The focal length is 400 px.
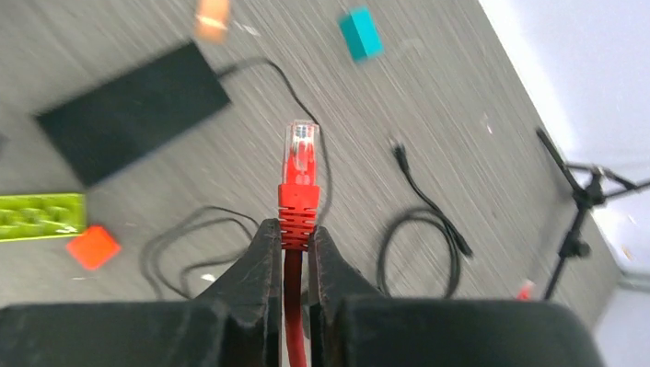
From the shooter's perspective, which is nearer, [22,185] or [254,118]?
[22,185]

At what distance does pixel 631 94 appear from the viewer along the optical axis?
537 millimetres

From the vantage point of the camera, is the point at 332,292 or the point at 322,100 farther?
the point at 322,100

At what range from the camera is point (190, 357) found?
0.101 feet

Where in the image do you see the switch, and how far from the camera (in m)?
(136,122), 0.307 m

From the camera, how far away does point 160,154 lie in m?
0.34

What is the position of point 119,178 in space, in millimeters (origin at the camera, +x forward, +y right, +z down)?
(321, -171, -4)

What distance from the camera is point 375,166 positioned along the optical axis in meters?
0.46

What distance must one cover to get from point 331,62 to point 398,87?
0.09 m

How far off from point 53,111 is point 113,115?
0.04 metres

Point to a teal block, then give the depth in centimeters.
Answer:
(360, 32), 42.5 centimeters

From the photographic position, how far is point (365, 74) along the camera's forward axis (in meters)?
0.45

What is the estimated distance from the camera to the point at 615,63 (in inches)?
20.67

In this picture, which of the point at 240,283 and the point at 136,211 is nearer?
the point at 240,283

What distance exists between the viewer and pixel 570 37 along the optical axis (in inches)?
21.18

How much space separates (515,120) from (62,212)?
569 mm

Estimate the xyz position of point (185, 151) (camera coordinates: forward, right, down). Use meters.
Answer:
(0.350, -0.125, -0.029)

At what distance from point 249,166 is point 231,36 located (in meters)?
0.13

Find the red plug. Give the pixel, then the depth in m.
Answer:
(299, 177), 0.128 m

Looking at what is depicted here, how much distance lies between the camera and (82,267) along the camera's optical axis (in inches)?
12.03
